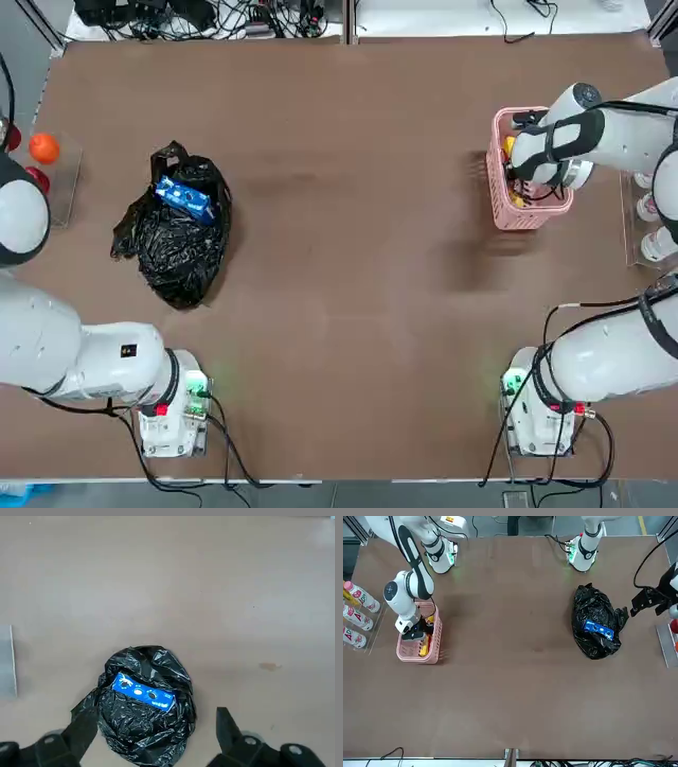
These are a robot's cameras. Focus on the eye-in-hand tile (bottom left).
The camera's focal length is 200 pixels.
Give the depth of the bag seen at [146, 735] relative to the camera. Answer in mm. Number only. 652
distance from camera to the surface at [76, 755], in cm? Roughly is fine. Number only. 11
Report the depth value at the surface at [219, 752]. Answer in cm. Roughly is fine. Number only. 67
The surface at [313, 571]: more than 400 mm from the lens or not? Yes
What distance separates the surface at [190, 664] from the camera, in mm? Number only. 637
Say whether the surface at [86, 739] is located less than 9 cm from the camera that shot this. No
